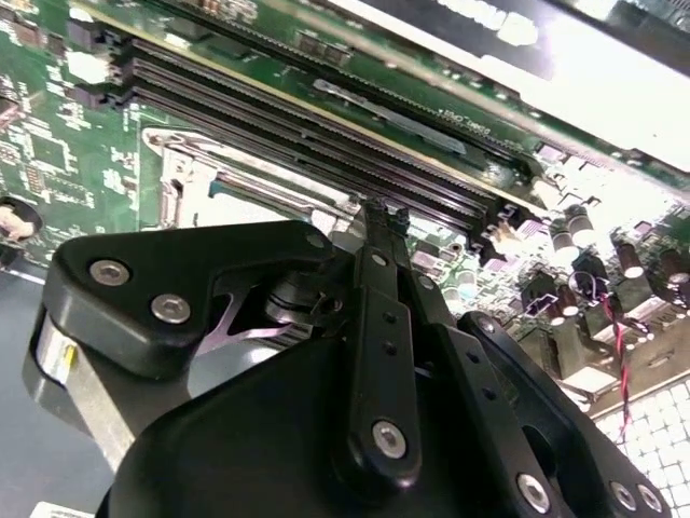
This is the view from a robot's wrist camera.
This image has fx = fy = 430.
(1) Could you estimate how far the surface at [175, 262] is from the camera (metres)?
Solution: 0.081m
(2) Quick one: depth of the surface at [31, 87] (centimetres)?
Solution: 15.7cm
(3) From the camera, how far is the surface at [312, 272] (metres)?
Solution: 0.108m
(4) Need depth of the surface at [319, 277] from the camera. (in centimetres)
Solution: 10.9cm
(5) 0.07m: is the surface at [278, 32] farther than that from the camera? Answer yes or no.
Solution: yes
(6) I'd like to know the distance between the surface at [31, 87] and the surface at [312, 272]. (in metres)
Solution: 0.135m
